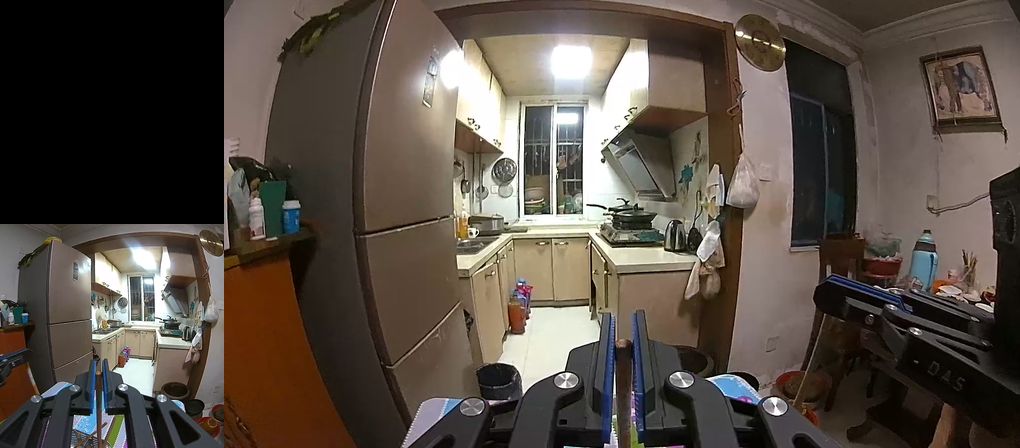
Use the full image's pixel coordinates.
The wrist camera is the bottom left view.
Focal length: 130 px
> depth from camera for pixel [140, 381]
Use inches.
83 inches
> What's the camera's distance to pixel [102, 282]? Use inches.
80 inches
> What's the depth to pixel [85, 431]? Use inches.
15 inches
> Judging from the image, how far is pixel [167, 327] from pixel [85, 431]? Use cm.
201 centimeters
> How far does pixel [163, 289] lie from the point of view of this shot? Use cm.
232 centimeters
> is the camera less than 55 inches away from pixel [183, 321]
no
